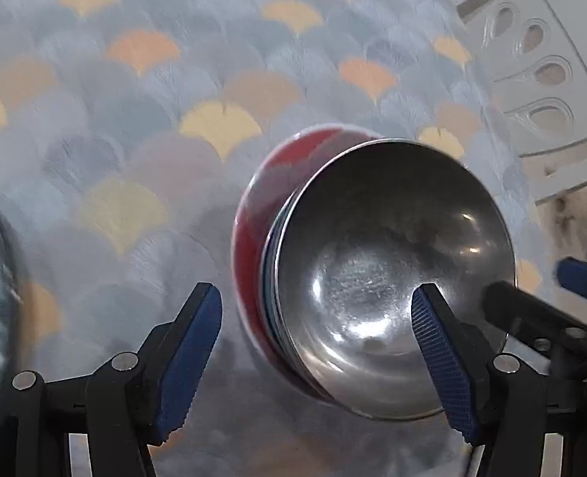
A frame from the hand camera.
Camera-wise, pixel [440, 106] or pixel [301, 356], which is closer?
Pixel [301, 356]
What's the depth of pixel [259, 61] in this frame? Measure in millimetres. No need to be exact. Say it as you would aloud.
Two hundred fifty-seven millimetres
Find the distance between pixel [17, 76] and the camera. Measure in millimetres. No need to be exact. Say it as you would aloud.
One hundred ninety-three millimetres
Which is farther from the spot the photo was taken from, pixel [332, 385] or pixel [141, 339]?
Pixel [141, 339]
How far back from the lens is pixel [424, 6]? Measure in millimetres. No need to be exact. Say it as you would aloud.
Three hundred forty-nine millimetres
Now find how far pixel [332, 385] is from pixel [141, 339]. Measure in millimetres. No need to be exact. Say it as you would aloud.
One hundred thirteen millimetres
